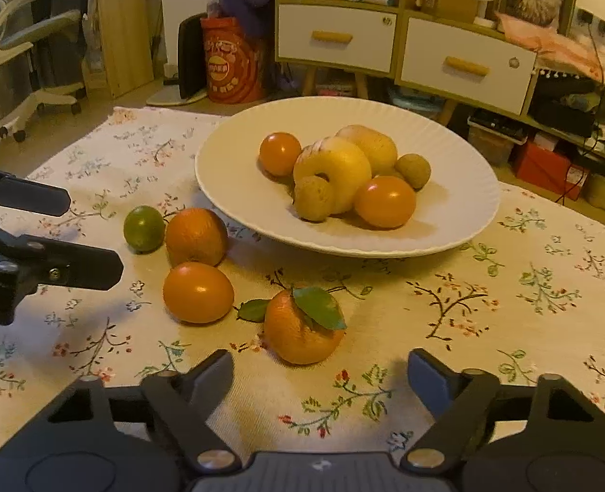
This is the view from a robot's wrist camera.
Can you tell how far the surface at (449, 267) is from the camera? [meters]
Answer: Roughly 0.211 m.
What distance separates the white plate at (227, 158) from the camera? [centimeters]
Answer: Its depth is about 24.6 cm.
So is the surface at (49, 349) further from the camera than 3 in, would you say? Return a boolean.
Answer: True
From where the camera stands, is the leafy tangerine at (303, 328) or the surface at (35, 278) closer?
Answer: It's the surface at (35, 278).
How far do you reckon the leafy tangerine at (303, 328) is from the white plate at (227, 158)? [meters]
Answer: ~0.146 m
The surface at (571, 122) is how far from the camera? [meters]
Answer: The camera is 0.732 m from the surface at (571, 122).
